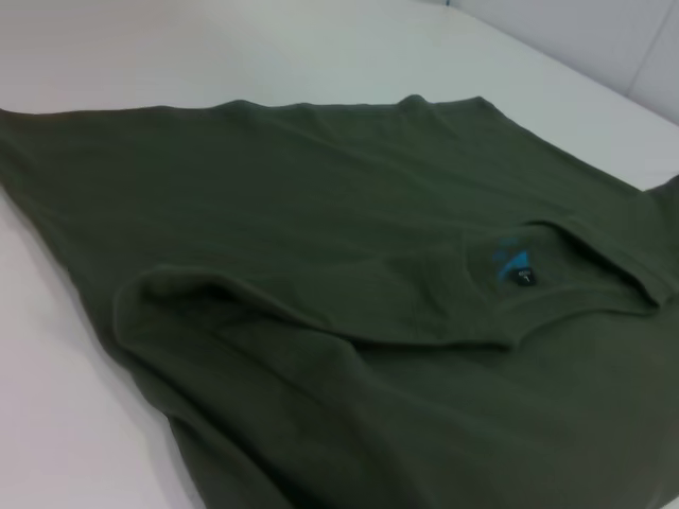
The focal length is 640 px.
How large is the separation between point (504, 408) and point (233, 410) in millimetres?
133

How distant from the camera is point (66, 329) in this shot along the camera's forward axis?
0.958 feet

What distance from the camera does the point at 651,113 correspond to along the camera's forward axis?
88.3cm

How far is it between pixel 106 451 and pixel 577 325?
27.7 cm

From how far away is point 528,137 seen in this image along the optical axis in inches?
26.20

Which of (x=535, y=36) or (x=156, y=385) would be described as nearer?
(x=156, y=385)

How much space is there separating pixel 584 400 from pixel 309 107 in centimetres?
36.0

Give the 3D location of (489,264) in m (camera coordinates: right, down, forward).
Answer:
(0.102, 0.004, 0.421)

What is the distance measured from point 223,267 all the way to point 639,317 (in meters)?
0.266

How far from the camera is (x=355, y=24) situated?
0.892 meters

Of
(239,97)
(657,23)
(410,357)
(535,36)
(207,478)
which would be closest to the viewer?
(207,478)

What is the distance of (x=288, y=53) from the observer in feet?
2.308

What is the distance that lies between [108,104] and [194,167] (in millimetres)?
102

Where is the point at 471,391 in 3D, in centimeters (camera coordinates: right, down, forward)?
(6.8, 6.6, 31.8)

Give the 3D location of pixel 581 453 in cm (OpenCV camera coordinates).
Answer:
(11.5, 9.0, 30.1)

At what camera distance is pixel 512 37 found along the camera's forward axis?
3.554 ft

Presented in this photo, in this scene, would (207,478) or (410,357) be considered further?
(410,357)

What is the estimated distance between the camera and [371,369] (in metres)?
0.314

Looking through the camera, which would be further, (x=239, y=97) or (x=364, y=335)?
(x=239, y=97)

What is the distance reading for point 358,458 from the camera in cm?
26.5

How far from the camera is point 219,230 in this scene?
1.258 ft

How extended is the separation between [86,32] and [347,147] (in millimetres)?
278

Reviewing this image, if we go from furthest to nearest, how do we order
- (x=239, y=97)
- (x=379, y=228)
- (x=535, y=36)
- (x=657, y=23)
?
(x=535, y=36), (x=657, y=23), (x=239, y=97), (x=379, y=228)
